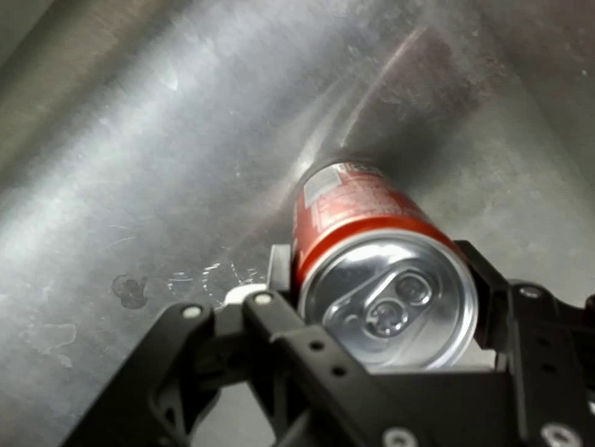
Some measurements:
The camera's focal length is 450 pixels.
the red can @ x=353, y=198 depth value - 16.8 cm.
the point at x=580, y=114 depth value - 20.4 cm.
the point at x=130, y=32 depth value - 19.6 cm.
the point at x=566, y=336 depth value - 10.1 cm.
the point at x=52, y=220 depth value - 23.1 cm.
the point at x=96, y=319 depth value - 25.6 cm.
